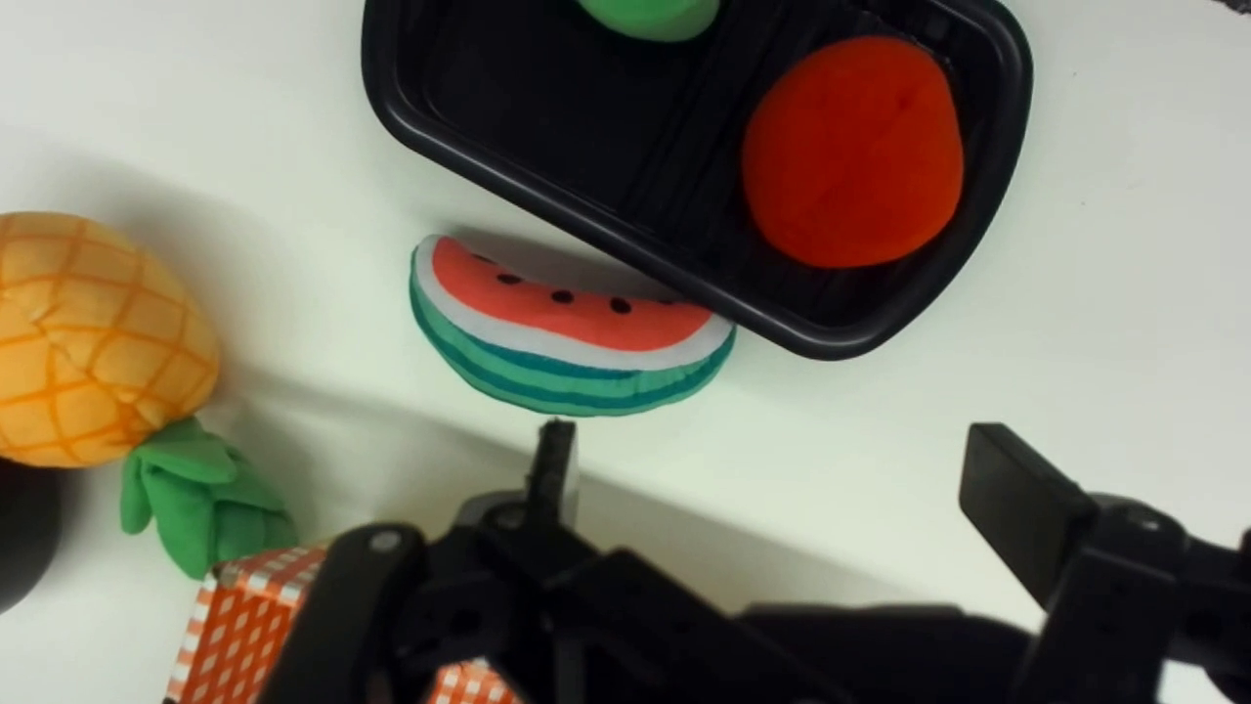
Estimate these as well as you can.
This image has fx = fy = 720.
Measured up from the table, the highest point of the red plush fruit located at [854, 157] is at seven centimetres.
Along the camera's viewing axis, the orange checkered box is twenty-four centimetres out.
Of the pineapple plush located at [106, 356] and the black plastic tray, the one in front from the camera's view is the pineapple plush.
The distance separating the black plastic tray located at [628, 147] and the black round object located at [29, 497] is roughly twenty-eight centimetres.
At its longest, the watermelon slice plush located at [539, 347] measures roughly twelve centimetres.
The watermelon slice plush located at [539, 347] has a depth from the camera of twenty-six centimetres.
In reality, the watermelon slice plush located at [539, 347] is five centimetres wide.
